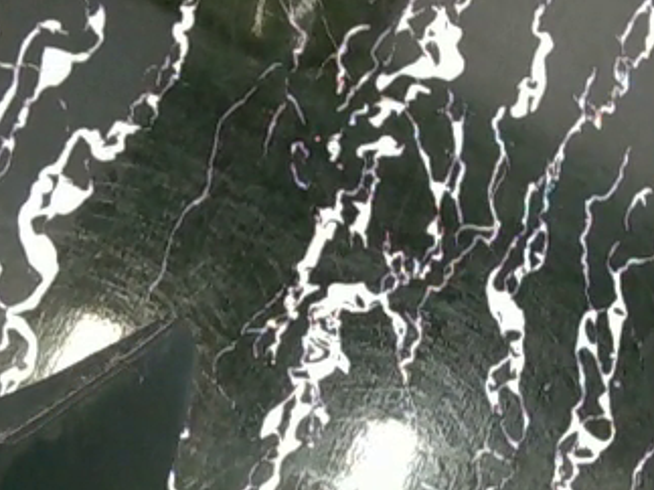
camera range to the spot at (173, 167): 0.382 metres
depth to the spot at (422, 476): 0.375 metres
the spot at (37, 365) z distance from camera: 0.361 metres
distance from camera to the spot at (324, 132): 0.396 metres
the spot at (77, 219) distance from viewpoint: 0.373 metres
